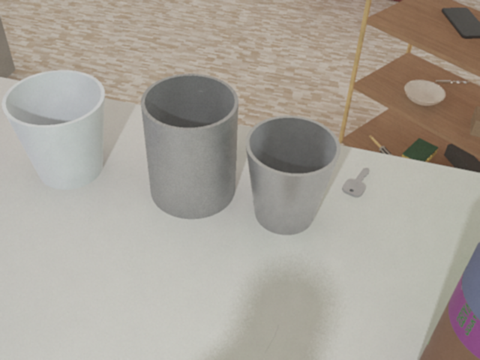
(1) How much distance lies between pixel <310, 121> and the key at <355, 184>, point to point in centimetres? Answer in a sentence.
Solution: My estimate is 9.3 centimetres.
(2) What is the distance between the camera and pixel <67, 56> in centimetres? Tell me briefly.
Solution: About 202.8 centimetres.
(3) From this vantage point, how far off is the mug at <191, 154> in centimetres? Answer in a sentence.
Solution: I'd estimate 43.5 centimetres.
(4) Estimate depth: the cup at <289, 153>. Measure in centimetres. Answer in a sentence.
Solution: The cup at <289, 153> sits about 48.6 centimetres away.
